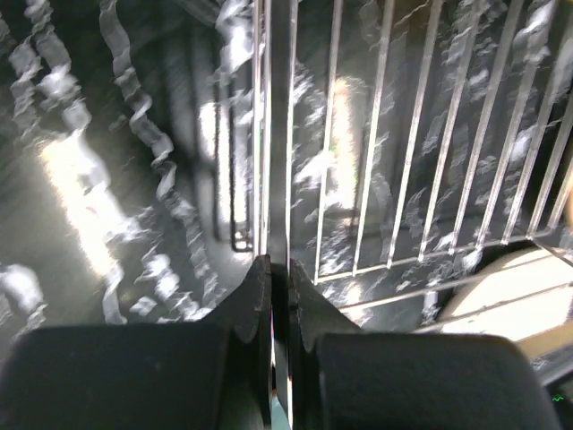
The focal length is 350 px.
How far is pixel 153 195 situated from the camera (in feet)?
0.63

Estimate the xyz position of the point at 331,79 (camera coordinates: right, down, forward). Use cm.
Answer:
(2.6, -8.2, 20.5)

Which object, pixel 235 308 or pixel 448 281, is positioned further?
pixel 448 281

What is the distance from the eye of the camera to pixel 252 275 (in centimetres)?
11.5

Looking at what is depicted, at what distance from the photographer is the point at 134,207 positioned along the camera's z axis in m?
0.19

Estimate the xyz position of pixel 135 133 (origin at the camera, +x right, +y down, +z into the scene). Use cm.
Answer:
(-7.8, -4.3, 17.7)

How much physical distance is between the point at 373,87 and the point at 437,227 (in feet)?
0.45

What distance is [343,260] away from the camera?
26.8 cm

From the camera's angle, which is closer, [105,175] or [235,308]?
[235,308]

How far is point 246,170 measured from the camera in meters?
0.21

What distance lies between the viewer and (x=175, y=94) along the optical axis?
177 mm

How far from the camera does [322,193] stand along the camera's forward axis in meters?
0.23

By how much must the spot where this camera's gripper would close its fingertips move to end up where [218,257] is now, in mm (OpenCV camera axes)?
(-43, 6, 75)

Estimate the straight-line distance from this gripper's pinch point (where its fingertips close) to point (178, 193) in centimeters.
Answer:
8.4

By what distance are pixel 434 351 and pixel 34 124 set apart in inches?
7.51

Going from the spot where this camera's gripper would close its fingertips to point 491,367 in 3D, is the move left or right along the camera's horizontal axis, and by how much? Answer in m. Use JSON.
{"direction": "right", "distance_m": 0.020}

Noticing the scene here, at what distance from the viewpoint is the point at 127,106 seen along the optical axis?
17.1 centimetres

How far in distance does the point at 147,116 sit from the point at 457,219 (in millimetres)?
256

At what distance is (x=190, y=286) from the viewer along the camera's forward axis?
22.5 centimetres

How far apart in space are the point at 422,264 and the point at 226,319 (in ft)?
0.86

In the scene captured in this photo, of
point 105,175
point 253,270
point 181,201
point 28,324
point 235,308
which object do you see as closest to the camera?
point 28,324

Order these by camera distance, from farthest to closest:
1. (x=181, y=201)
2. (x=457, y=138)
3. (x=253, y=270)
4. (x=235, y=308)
(x=457, y=138), (x=181, y=201), (x=253, y=270), (x=235, y=308)

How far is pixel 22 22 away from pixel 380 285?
0.28 metres

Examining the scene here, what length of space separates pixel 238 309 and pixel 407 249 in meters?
0.23

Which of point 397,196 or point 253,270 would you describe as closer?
point 253,270

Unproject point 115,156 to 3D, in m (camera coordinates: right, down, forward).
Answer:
(-0.089, -0.032, 0.178)

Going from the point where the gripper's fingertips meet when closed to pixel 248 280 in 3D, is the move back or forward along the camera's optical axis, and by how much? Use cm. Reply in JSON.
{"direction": "back", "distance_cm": 4.1}
